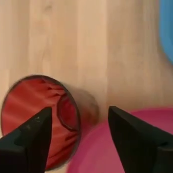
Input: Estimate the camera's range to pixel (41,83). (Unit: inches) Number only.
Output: 6.4
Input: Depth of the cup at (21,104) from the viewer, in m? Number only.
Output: 0.163
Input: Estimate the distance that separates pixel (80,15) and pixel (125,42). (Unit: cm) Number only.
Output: 8.2
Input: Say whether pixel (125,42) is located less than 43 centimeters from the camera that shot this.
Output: yes
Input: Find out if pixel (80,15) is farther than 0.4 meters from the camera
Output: no
